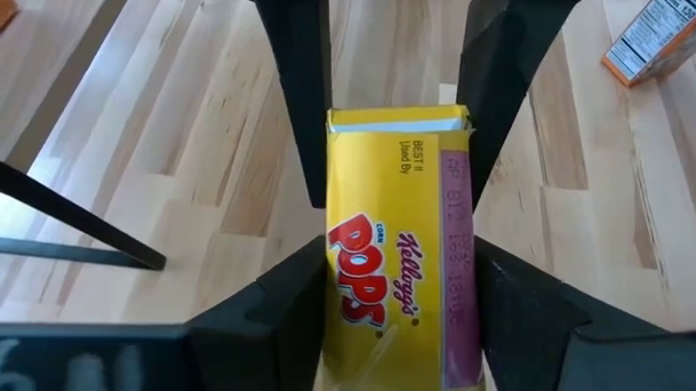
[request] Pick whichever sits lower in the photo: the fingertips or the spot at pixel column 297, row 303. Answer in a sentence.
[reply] In the photo, the spot at pixel column 297, row 303 appears lower than the fingertips.
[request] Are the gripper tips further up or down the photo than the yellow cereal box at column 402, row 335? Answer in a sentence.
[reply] The gripper tips are further up in the photo.
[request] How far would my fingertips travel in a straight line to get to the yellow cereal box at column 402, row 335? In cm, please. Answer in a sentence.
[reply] I estimate 3.0 cm.
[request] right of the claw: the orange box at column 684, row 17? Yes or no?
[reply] yes
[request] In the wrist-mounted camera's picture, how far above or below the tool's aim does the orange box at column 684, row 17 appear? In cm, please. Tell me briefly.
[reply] 8.4 cm up relative to the gripper axis.
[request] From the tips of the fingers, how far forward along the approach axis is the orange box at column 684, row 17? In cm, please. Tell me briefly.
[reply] Looks like 23.3 cm.
